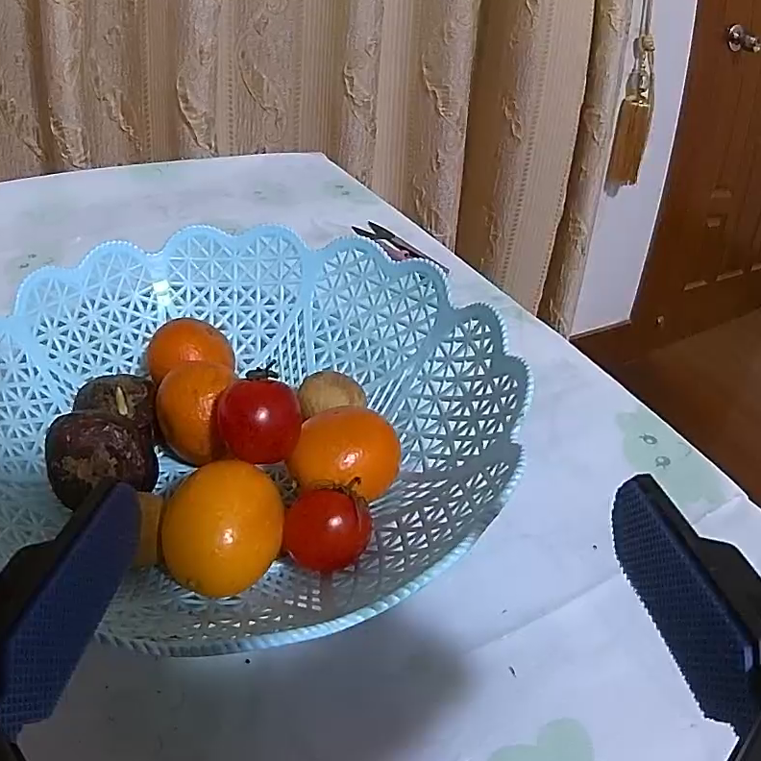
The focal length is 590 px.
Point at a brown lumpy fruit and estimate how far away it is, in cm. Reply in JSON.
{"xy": [91, 449], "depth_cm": 17.9}
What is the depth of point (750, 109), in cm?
132.0
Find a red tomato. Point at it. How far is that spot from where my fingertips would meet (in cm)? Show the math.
Where the fingertips would meet: pixel (377, 480), depth ≈ 12.9 cm
Red tomato: pixel (327, 527), depth ≈ 16.5 cm
Ahead = object depth − fingertip depth = 16.5 − 12.9 = 3.6 cm
Right of the fingertips ≈ -1.4 cm
Down from the fingertips ≈ 2.5 cm
Distance = √(ahead² + right² + down²) = √(3.6² + (-1.4)² + 2.5²) = 4.6 cm
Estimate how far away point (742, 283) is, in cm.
174.3
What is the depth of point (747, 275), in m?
1.733
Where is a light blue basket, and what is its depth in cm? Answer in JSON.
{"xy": [300, 309], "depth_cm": 27.5}
